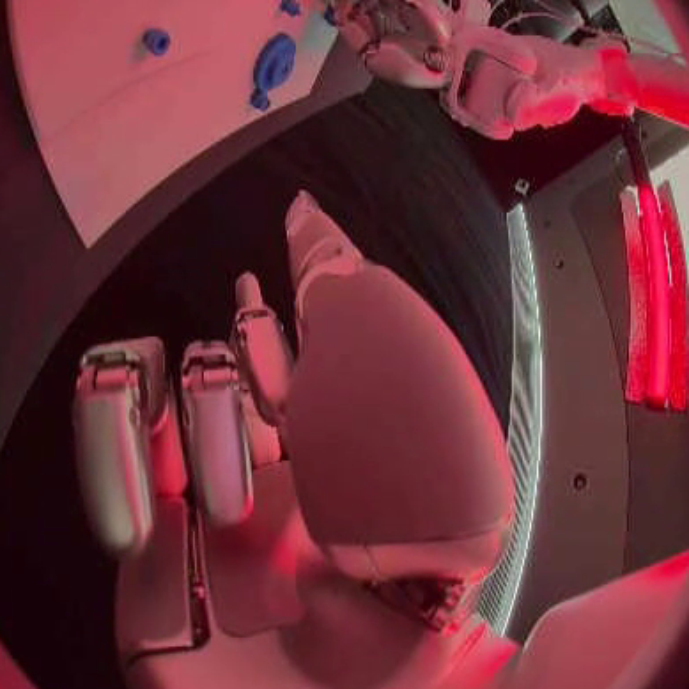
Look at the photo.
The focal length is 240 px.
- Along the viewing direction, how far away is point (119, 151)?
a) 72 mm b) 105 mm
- b) 105 mm
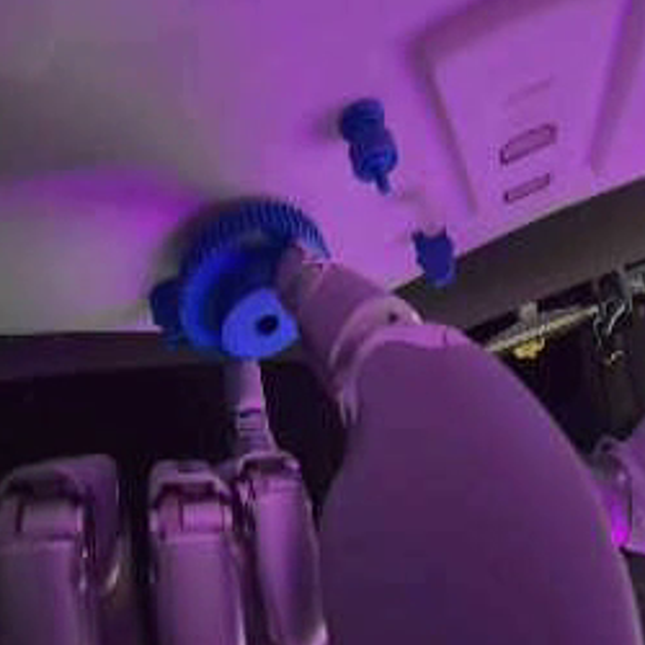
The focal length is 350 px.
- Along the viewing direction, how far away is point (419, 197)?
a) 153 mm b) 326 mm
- a) 153 mm
